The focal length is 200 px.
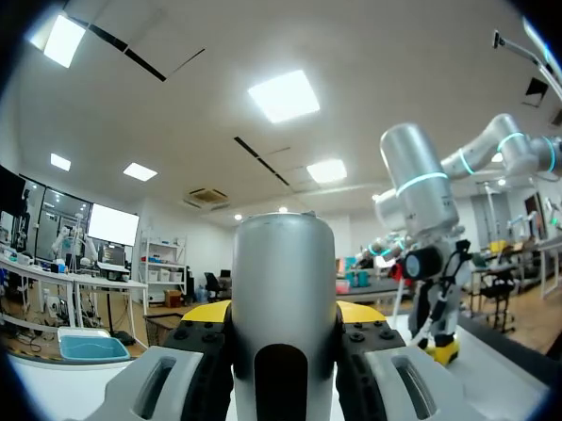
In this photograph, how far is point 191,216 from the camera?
5.263m

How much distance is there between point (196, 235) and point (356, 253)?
4432 mm

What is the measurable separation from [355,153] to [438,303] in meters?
3.083

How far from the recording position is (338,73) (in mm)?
1569

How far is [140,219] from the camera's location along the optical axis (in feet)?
12.948

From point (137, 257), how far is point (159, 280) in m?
0.794

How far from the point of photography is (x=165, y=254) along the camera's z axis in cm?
442.2

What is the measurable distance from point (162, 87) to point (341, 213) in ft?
16.378

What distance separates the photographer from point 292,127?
2397 millimetres

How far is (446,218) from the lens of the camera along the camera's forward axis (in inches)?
8.34

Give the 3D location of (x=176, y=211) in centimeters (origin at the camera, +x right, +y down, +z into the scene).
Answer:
(-280.2, 0.5, 486.1)

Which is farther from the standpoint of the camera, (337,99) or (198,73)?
(337,99)

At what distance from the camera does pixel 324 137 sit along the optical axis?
257.5 cm

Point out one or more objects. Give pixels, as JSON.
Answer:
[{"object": "eraser", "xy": [441, 350]}]

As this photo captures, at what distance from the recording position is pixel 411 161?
0.840 ft

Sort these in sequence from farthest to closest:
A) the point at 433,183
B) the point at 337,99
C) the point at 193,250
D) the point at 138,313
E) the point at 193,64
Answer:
the point at 193,250, the point at 138,313, the point at 337,99, the point at 193,64, the point at 433,183

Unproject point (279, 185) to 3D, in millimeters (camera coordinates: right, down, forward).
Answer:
(-29, -508, 3965)

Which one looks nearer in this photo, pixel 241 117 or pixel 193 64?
pixel 193 64
